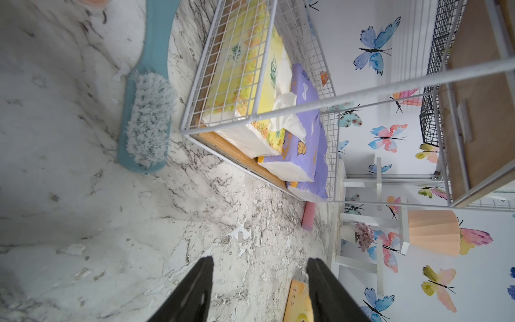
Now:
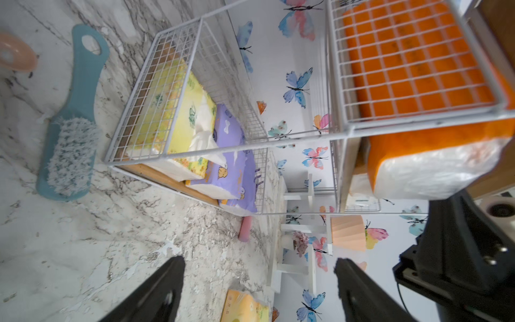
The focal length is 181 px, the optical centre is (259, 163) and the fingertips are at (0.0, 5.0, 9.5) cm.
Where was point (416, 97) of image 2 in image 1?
out of view
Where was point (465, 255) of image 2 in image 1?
out of view
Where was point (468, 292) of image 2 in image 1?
out of view
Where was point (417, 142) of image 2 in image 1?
out of view
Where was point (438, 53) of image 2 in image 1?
out of view
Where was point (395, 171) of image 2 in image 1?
out of view
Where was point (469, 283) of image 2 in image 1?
out of view
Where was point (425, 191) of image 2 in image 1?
out of view
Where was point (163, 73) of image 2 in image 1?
[238, 20]
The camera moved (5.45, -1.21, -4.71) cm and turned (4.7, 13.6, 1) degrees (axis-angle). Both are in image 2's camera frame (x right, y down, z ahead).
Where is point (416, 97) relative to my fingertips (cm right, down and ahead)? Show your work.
Match in image 1: out of view, so can't triangulate
Depth by eye ≈ 11.4 cm
Right of the camera ≈ 9.9 cm
Down from the camera ≈ -3.9 cm
Offset = (right, down, depth) − fingertips = (9.9, -3.9, 11.4) − (0.0, 5.0, 9.5) = (9.9, -8.9, 1.9) cm
Would closing now pinch that exact spot? no
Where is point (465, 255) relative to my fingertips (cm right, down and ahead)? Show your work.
Match in image 1: out of view, so can't triangulate
Depth by eye ≈ 13.2 cm
Right of the camera ≈ 15.1 cm
Down from the camera ≈ 6.2 cm
Offset = (right, down, depth) − fingertips = (15.1, 6.2, 13.2) − (0.0, 5.0, 9.5) = (15.1, 1.2, 3.7) cm
Would closing now pinch that exact spot? no
